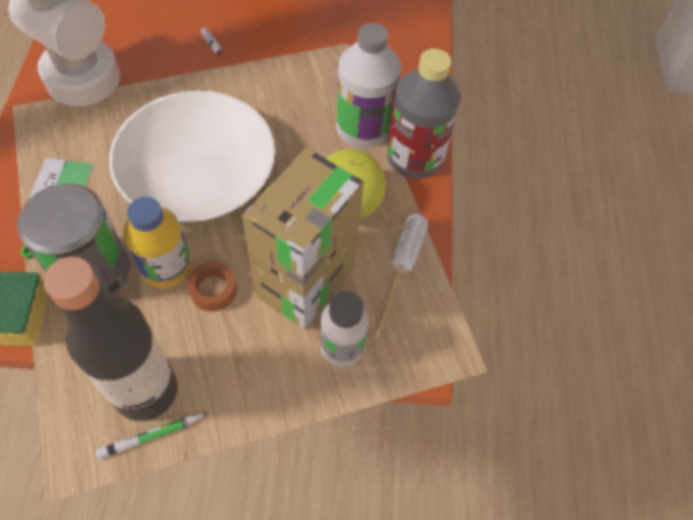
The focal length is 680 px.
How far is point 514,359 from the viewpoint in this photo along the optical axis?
1.463m

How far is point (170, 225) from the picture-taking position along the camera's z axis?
2.060 feet

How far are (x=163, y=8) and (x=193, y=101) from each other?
7.89 inches

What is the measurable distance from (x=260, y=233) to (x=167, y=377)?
15.5 cm

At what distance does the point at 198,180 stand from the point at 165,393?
25.3 centimetres

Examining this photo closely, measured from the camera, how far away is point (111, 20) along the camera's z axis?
868 millimetres

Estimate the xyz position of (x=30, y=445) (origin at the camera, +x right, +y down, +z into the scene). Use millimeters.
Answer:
(-617, 361, 1337)

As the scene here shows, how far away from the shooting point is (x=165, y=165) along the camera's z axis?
75.7 cm

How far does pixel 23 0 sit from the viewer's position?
27.67 inches

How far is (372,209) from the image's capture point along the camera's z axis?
2.316 ft

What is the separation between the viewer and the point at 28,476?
51.55 inches

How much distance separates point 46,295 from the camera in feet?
2.203

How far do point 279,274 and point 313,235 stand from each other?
0.073 metres

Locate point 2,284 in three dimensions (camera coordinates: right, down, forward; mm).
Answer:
(-326, 23, 644)

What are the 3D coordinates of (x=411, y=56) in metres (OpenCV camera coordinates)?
(0.084, -0.263, 0.861)

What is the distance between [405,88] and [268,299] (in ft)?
0.828

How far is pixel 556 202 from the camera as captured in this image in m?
1.663
